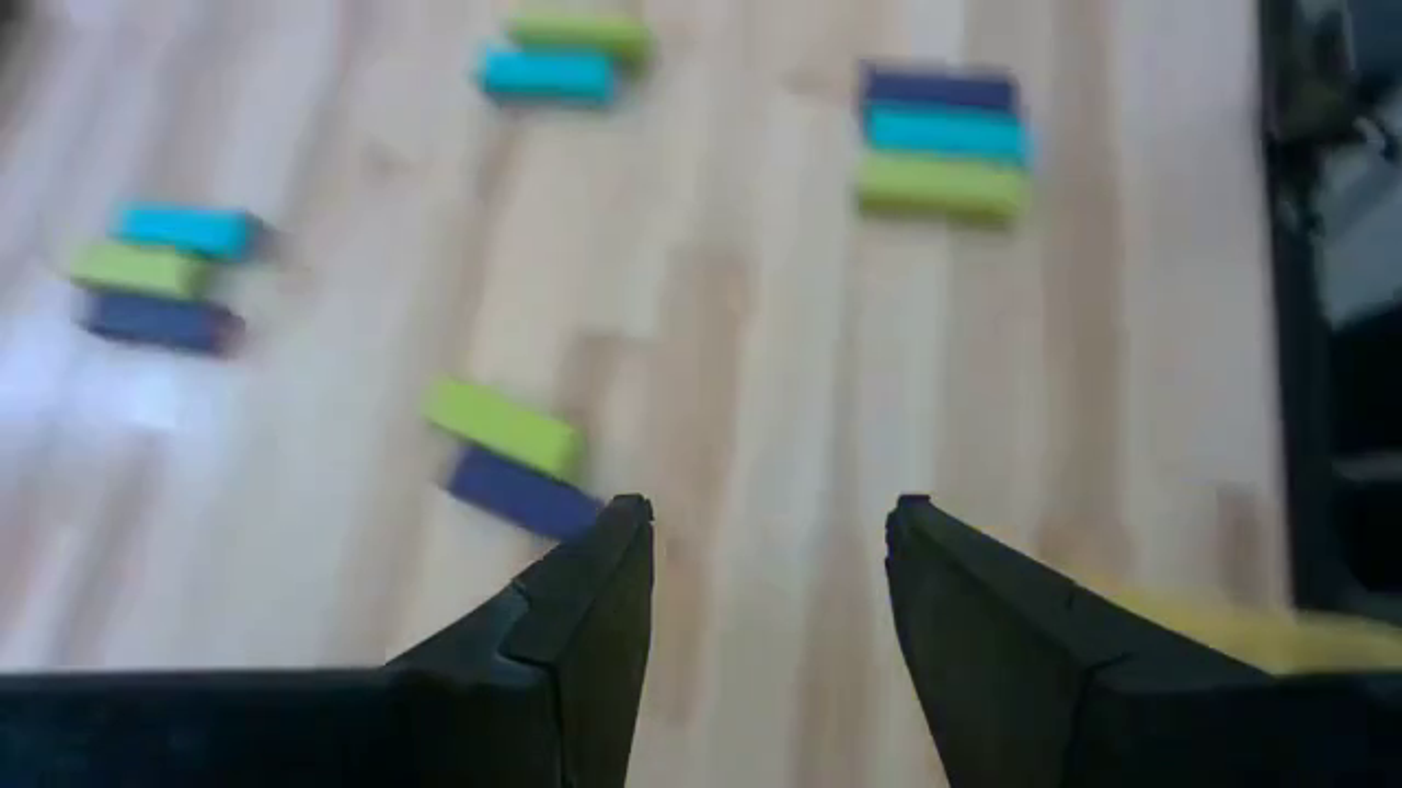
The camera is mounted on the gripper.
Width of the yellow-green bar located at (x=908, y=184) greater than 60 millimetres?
Nope
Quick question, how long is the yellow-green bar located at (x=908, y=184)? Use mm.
Approx. 78 millimetres
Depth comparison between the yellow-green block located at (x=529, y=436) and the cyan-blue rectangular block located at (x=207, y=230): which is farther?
The cyan-blue rectangular block
